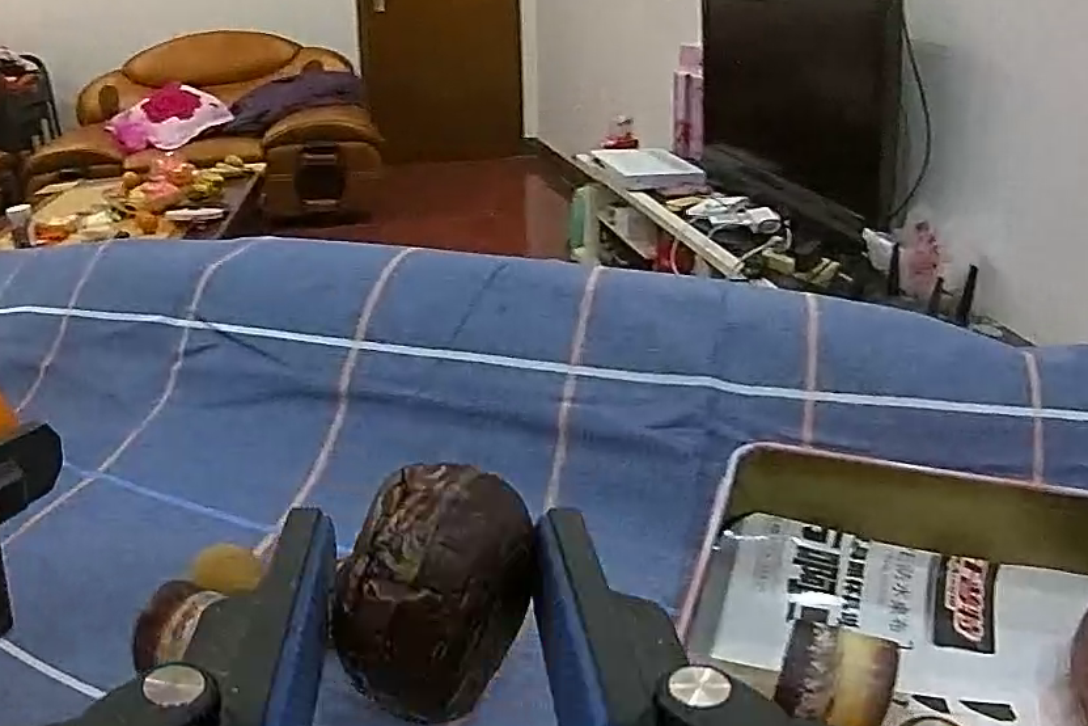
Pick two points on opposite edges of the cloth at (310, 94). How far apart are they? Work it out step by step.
Actual size ~ 61.7 cm
Edge pixels: (232, 117), (361, 80)
Apparent size = sqrt((361 - 232)**2 + (117 - 80)**2) = 134 px
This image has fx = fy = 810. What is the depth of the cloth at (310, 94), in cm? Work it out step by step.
Depth = focal length * actual size / apparent size = 810 * 61.7 / 134 = 373.0 cm
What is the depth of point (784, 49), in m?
1.578
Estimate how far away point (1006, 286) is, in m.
1.160
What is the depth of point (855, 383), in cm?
25.9
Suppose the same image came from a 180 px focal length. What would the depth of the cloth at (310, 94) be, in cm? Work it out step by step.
Depth = focal length * actual size / apparent size = 180 * 61.7 / 134 = 82.9 cm
